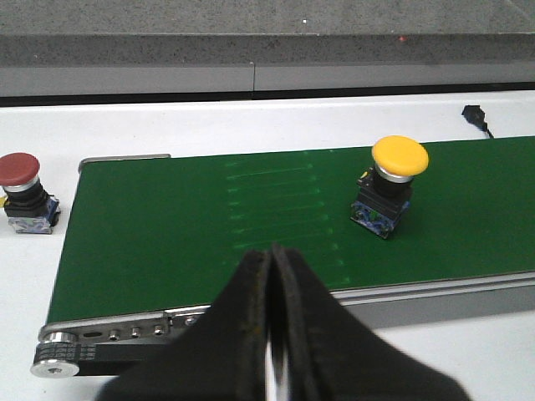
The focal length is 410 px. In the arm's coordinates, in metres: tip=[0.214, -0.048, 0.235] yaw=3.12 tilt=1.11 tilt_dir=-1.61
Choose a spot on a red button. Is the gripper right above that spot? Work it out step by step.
Red button: at (19, 167)
Spot straight below the gripper: below the image
Gap right in the image: about -0.200 m
Gap up in the image: about 0.195 m
Image right, in the arm's axes = (cos(yaw), sin(yaw)) = (cos(3.12), sin(3.12)) = (-1.000, 0.022)
Image up, in the arm's axes = (-sin(yaw), cos(yaw)) = (-0.022, -1.000)
Move = gap right * image right + gap up * image up = -0.200 * (-1.000, 0.022) + 0.195 * (-0.022, -1.000) = (0.196, -0.199) m
Target = tip + move = (0.214, -0.048) + (0.196, -0.199) = (0.410, -0.247) m
Distance to move = sqrt(0.196^2 + (-0.199)^2) = 0.279 m
Lined up (within 0.02 m)? 0.279 >= 0.02, so no
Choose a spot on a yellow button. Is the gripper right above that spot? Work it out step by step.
Yellow button: at (399, 154)
Spot straight below the gripper: below the image
Gap right in the image: about 0.100 m
Gap up in the image: about 0.161 m
Image right, in the arm's axes = (cos(yaw), sin(yaw)) = (cos(3.12), sin(3.12)) = (-1.000, 0.022)
Image up, in the arm's axes = (-sin(yaw), cos(yaw)) = (-0.022, -1.000)
Move = gap right * image right + gap up * image up = 0.100 * (-1.000, 0.022) + 0.161 * (-0.022, -1.000) = (-0.104, -0.159) m
Target = tip + move = (0.214, -0.048) + (-0.104, -0.159) = (0.110, -0.207) m
Distance to move = sqrt((-0.104)^2 + (-0.159)^2) = 0.190 m
Lined up (within 0.02 m)? 0.190 >= 0.02, so no
